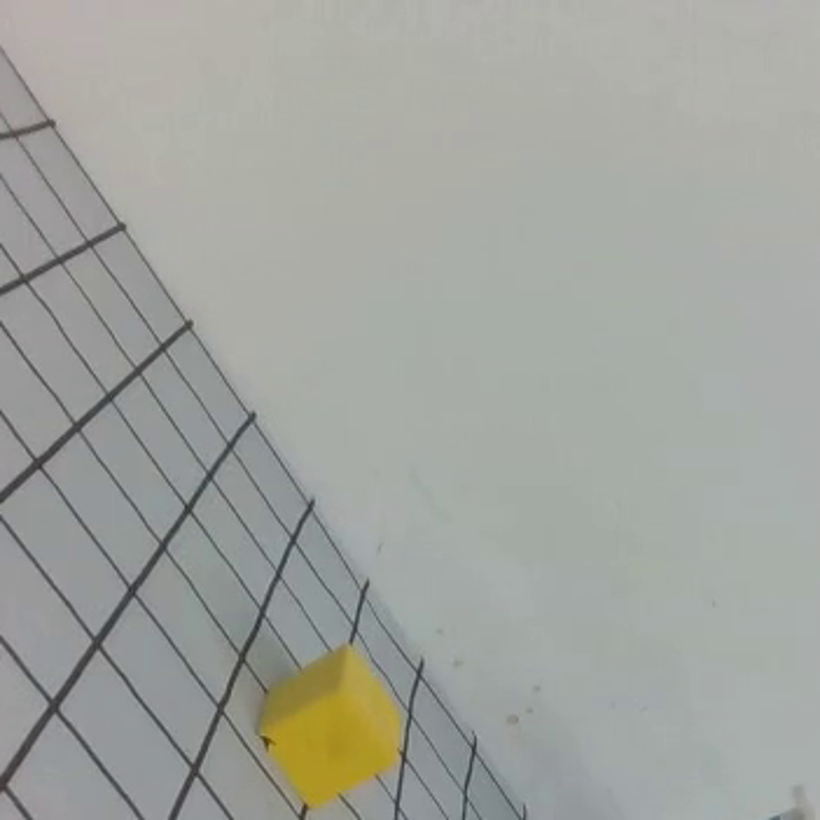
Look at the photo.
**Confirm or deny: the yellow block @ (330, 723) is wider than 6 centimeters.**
no

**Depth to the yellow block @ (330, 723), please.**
I'd estimate 46.6 centimeters.

